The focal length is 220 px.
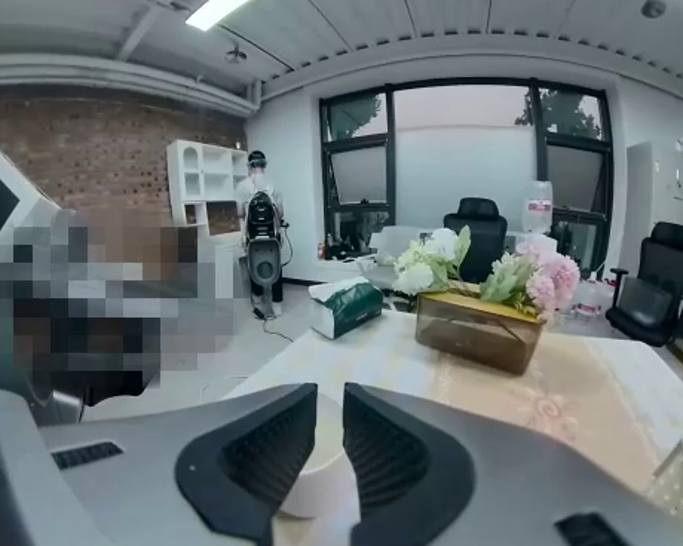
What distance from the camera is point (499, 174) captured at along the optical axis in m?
2.08

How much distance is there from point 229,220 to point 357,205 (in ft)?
5.69

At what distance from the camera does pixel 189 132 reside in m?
2.11

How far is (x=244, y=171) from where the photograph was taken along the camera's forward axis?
2762 millimetres

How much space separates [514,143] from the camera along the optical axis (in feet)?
6.28

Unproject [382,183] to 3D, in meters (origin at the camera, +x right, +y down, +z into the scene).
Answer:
(0.524, -1.144, 2.735)

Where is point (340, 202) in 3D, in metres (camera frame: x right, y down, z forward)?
(-0.006, -0.989, 3.065)

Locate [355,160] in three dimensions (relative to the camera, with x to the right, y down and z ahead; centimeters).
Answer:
(19.5, -148.5, 279.9)

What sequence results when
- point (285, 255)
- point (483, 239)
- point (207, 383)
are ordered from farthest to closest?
point (285, 255) → point (483, 239) → point (207, 383)

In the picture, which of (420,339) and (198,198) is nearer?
(420,339)

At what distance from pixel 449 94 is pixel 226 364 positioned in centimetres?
349.8

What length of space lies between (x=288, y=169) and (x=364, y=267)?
5.477ft

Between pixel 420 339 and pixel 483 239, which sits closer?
pixel 420 339

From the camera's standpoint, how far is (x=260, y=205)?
6.286ft

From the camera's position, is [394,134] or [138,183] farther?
[394,134]

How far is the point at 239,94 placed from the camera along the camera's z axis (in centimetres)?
254.2

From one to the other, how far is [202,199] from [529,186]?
3.32 meters

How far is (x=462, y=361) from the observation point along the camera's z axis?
1.134ft

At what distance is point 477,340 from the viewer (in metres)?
0.33

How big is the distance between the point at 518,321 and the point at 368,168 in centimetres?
285.6

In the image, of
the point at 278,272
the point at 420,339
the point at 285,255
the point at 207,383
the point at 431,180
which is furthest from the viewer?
the point at 285,255

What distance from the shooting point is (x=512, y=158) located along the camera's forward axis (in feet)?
6.45

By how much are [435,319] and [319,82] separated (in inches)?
123.41
